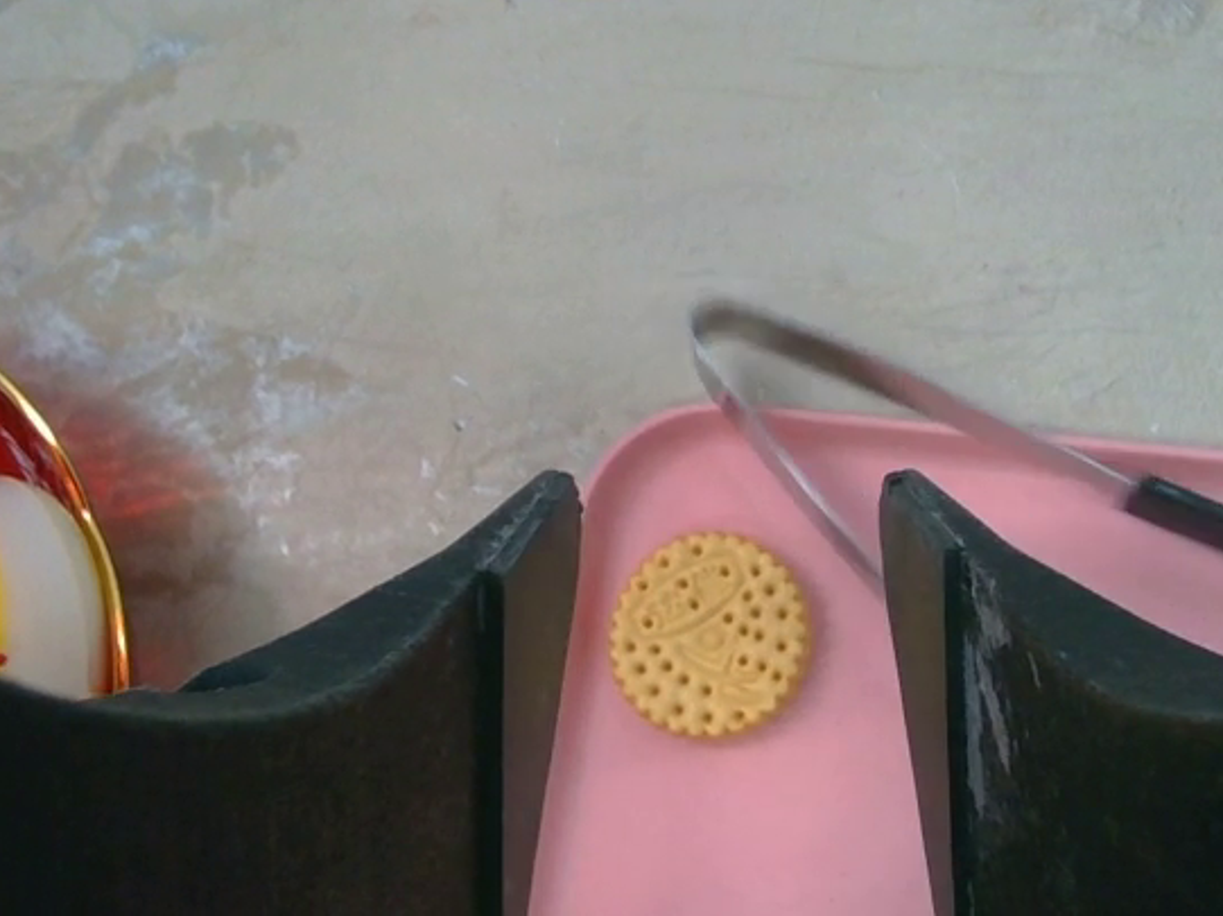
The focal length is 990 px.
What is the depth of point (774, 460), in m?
0.253
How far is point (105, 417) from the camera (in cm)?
27.1
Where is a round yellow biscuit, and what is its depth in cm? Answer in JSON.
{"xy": [710, 638], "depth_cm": 23.2}
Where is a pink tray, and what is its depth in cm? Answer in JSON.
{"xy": [765, 824], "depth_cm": 22.4}
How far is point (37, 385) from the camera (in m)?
0.275
